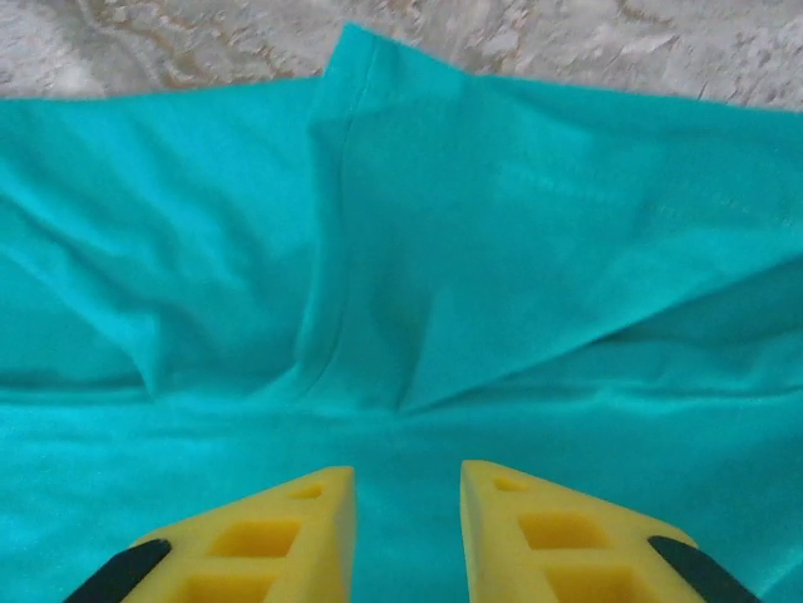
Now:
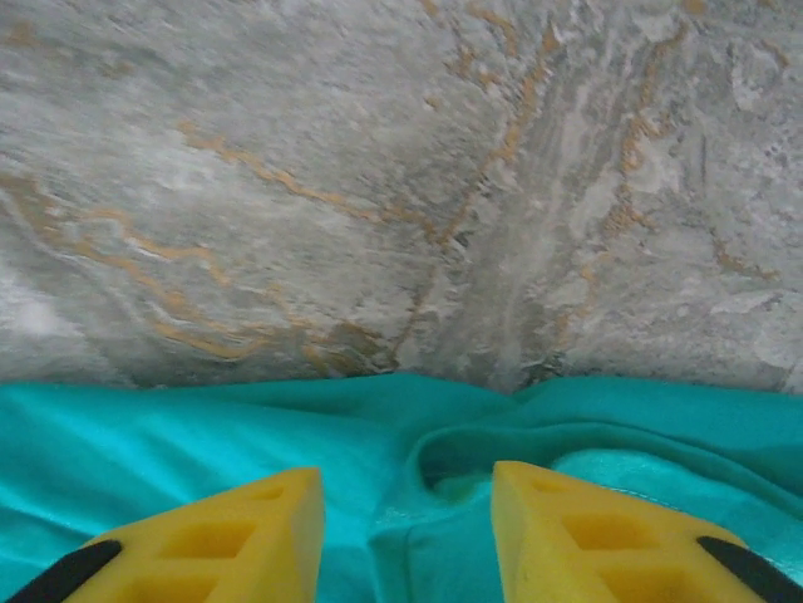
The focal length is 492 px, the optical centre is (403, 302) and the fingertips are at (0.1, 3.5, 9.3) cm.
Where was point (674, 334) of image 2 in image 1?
[593, 71]
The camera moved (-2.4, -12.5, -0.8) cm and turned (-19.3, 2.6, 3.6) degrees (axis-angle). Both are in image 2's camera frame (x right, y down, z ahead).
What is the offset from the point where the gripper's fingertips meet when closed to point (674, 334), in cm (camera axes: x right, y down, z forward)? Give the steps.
Match in image 1: (593, 71)
Lens distortion: small
Corrected for the turn = (593, 71) rotated by (19.3, -2.6, -3.6) degrees = (590, -188)
Shift in y = -188 - 334 = -522 px
Pixels from centre = -188 - 302 = -490 px
Depth = (focal length * move down - pixels from centre * move ahead) / shift = (492 * (-12.5) - (-490) * (-0.8)) / (-522) = (-6150 - 392) / (-522) = -6542 / (-522) = 12.5 cm
Right of the camera = (x - centre x) * depth / focal length = (674 - 403) * 12.5 / 492 = 6.9 cm
Down from the camera = (y - centre y) * depth / focal length = (334 - 302) * 12.5 / 492 = 0.8 cm
Offset = (right, down, depth) - fingertips = (6.9, 0.8, 12.5) - (0.1, 3.5, 9.3) = (6.8, -2.7, 3.2) cm
Between the fingers? no
